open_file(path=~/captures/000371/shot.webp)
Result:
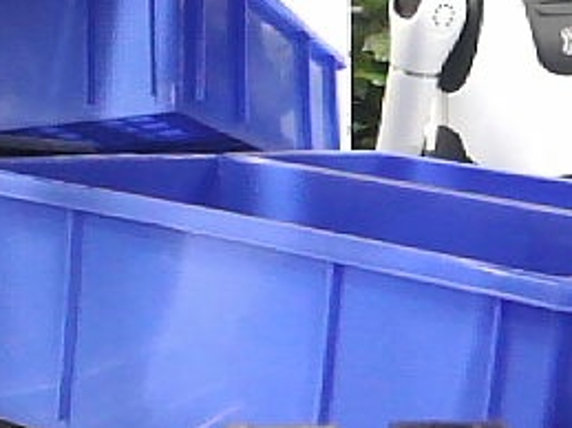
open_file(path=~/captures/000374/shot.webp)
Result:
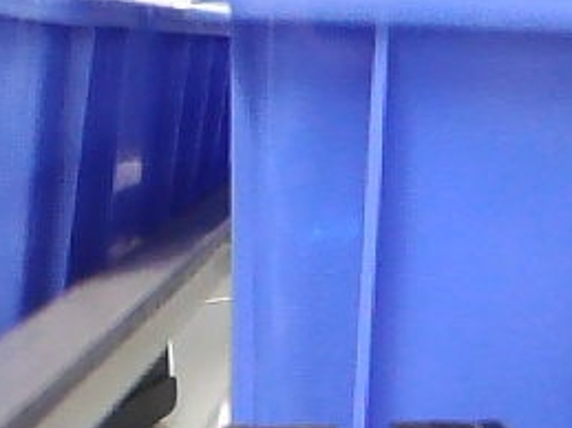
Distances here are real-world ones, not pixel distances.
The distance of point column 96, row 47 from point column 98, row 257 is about 11.6 centimetres.
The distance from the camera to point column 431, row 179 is 24.8 centimetres.
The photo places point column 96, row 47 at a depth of 53.9 centimetres.
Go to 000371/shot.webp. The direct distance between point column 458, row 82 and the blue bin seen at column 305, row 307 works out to 130.3 centimetres.
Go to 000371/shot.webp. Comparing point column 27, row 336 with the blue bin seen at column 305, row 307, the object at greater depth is point column 27, row 336.
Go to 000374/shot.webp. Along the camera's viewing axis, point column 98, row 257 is 58.8 centimetres out.
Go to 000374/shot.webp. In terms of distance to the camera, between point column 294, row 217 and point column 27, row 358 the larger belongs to point column 27, row 358.
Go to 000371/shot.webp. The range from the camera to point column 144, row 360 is 69.7 centimetres.
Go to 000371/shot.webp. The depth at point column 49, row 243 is 73.3 centimetres.
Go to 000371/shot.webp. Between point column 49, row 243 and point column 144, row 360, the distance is 10.5 centimetres.
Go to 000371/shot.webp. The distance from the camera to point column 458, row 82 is 186.6 centimetres.
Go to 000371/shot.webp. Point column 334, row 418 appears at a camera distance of 61.6 centimetres.
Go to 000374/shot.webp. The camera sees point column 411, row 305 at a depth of 25.3 centimetres.
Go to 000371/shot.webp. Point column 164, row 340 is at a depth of 68.7 centimetres.
